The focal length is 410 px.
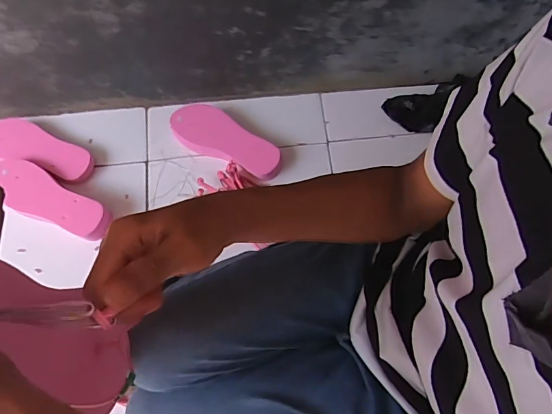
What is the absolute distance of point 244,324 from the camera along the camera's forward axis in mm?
454

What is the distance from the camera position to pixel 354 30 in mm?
764

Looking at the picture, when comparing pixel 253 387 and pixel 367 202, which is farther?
pixel 253 387

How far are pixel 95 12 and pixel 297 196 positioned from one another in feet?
1.801

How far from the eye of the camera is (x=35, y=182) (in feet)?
2.654

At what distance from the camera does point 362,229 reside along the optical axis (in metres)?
0.425

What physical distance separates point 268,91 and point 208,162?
212 millimetres

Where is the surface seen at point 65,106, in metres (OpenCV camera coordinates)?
(-0.467, -0.222, 0.906)

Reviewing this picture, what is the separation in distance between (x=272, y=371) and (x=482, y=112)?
37.6 cm

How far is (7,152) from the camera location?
0.824 metres

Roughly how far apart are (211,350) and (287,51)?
0.590m

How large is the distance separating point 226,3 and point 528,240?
61.8cm

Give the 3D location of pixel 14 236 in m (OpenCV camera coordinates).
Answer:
(-0.522, 0.059, 0.814)

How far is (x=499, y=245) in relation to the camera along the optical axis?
26.7 cm

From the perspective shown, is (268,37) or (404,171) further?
(268,37)

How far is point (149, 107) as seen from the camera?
92.4cm

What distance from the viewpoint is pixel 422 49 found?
0.821 m

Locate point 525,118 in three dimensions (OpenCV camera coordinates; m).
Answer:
(0.158, -0.056, 0.259)

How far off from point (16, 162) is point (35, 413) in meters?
0.773

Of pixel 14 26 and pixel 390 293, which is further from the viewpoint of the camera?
pixel 14 26

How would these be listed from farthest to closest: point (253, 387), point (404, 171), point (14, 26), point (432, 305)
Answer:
point (14, 26) → point (253, 387) → point (404, 171) → point (432, 305)

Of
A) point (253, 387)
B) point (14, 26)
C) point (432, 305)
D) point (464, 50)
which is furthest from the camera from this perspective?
point (464, 50)

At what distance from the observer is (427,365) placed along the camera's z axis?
0.363m
